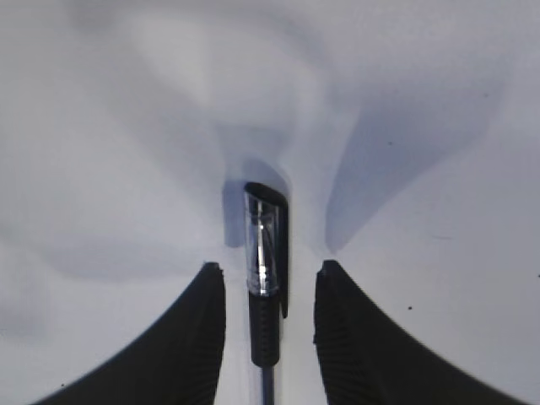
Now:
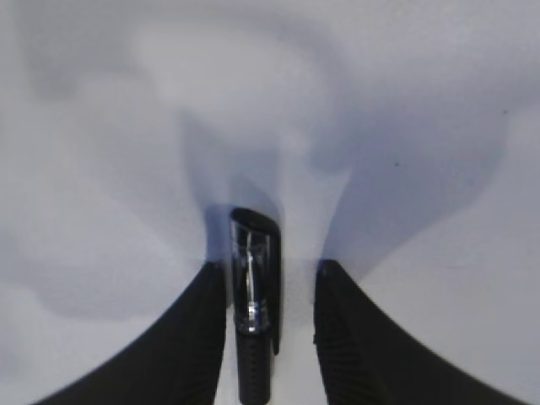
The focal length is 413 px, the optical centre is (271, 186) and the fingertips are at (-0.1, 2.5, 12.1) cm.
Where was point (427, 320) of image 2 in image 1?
[419, 288]
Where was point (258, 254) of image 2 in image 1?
[268, 223]
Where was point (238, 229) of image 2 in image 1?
[251, 200]
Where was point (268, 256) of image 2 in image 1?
[277, 226]
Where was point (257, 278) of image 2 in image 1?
[267, 245]
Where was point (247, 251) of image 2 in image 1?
[258, 220]
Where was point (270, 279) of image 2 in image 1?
[279, 246]
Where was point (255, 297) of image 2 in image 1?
[265, 262]
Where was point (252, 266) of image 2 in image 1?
[262, 235]
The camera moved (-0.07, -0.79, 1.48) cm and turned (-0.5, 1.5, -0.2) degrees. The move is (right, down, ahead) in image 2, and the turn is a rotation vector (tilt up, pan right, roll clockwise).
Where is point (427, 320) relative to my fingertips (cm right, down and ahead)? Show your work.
Match in image 1: (419, 288)
Lens distortion: small
Corrected for the turn = (419, 288) rotated by (0.5, -1.5, 0.2) degrees = (406, 284)
Parallax in y = 284 - 320 = -36 px
Pixels from centre = 284 - 186 = 98 px
Depth = (focal length * move down - pixels from centre * move ahead) / parallax = (413 * (-0.79) - 98 * 1.48) / (-36) = (-326.27 - 145.04) / (-36) = -471.31 / (-36) = 13.1 cm
Right of the camera = (x - centre x) * depth / focal length = (427 - 271) * 13.1 / 413 = 4.9 cm
Down from the camera = (y - centre y) * depth / focal length = (320 - 186) * 13.1 / 413 = 4.3 cm
From the fingertips = (right, down, depth) - fingertips = (4.9, 4.3, 13.1) - (-0.1, 2.5, 12.1) = (5.0, 1.8, 1.0) cm
Is that point where the fingertips would close? no
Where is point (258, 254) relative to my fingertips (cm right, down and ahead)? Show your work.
Match in image 1: (268, 223)
Lens distortion: small
Corrected for the turn = (268, 223) rotated by (0.5, -1.5, 0.2) degrees = (257, 219)
Parallax in y = 219 - 254 = -35 px
Pixels from centre = 219 - 186 = 33 px
Depth = (focal length * move down - pixels from centre * move ahead) / parallax = (413 * (-0.79) - 33 * 1.48) / (-35) = (-326.27 - 48.84) / (-35) = -375.11 / (-35) = 10.7 cm
Right of the camera = (x - centre x) * depth / focal length = (258 - 271) * 10.7 / 413 = -0.3 cm
Down from the camera = (y - centre y) * depth / focal length = (254 - 186) * 10.7 / 413 = 1.8 cm
From the fingertips = (right, down, depth) - fingertips = (-0.3, 1.8, 10.7) - (-0.1, 2.5, 12.1) = (-0.2, -0.7, -1.4) cm
Is that point where the fingertips would close? maybe
